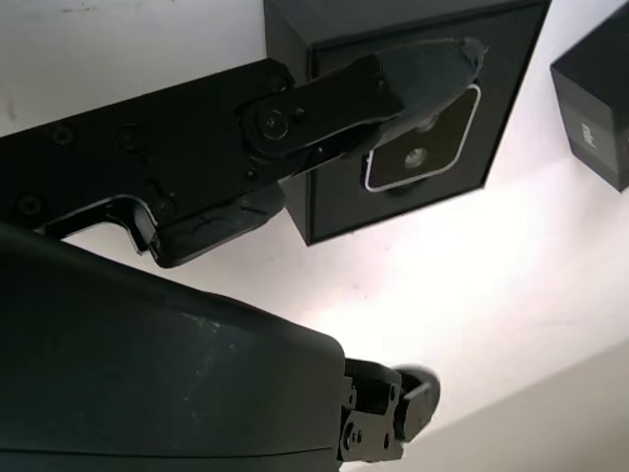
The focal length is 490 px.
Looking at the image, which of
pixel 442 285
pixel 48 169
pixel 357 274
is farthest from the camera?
pixel 442 285

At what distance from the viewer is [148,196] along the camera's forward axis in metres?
0.077

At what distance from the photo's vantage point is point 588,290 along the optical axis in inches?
19.99

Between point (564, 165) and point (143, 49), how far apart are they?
261mm

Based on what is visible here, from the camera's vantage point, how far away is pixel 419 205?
200 millimetres

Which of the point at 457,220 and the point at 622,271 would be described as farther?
the point at 622,271

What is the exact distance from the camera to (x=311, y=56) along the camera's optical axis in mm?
132

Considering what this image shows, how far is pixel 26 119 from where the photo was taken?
0.150 m

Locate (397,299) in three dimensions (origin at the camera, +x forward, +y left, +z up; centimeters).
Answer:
(34.2, -5.7, -4.3)

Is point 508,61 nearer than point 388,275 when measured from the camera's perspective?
Yes

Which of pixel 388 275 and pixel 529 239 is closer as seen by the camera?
pixel 388 275

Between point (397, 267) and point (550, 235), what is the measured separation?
0.469ft

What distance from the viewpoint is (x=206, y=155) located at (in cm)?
8.1

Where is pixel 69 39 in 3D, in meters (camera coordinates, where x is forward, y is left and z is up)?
(0.139, 0.071, 0.057)

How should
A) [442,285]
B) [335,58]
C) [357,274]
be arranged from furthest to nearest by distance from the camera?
[442,285], [357,274], [335,58]

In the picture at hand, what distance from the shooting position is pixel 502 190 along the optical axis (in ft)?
0.968

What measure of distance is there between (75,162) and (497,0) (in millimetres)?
135

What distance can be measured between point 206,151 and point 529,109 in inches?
8.56

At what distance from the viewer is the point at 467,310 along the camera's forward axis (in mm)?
410

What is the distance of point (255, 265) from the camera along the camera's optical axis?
25.0 cm

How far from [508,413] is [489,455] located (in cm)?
6.6

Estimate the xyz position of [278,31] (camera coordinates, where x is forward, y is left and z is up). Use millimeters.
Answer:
(148, 11, 63)

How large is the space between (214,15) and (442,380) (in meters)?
0.460
